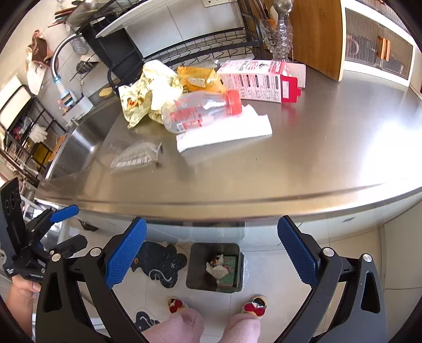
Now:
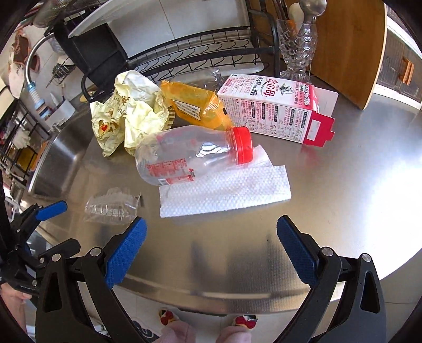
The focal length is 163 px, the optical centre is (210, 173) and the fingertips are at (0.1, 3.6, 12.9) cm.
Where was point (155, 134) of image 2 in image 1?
[174, 100]
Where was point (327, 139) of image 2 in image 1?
[298, 95]
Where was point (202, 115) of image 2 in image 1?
[206, 83]
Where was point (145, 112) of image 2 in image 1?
[166, 87]
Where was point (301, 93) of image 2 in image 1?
[274, 66]
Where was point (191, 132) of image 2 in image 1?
[199, 95]
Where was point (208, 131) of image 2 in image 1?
[210, 93]
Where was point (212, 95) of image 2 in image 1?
[212, 70]
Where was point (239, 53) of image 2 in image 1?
[233, 47]
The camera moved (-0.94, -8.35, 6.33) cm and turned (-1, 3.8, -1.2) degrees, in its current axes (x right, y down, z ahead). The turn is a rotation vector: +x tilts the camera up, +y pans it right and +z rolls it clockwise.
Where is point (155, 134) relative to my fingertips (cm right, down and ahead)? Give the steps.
Match in image 1: (174, 100)
Lens distortion: too large to triangulate
Depth ~ 16.6 cm
Right of the camera ~ -6.0 cm
Down from the camera ~ -4.2 cm
Offset = (right, down, depth) - fingertips = (-6.0, -4.2, 16.6) - (0.1, 3.6, 12.9) = (-6.1, -7.8, 3.7) cm
Is that point where the fingertips would close? no
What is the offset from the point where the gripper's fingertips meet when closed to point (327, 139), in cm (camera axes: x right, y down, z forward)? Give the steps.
Match in image 1: (298, 95)
Lens distortion: too large to triangulate
Depth ~ 14.9 cm
Right of the camera ~ 13.5 cm
Down from the camera ~ -3.9 cm
Offset = (right, down, depth) - fingertips = (13.5, -3.9, 14.9) - (0.1, 3.6, 12.9) = (13.4, -7.5, 2.0) cm
Is that point where the fingertips would close? no
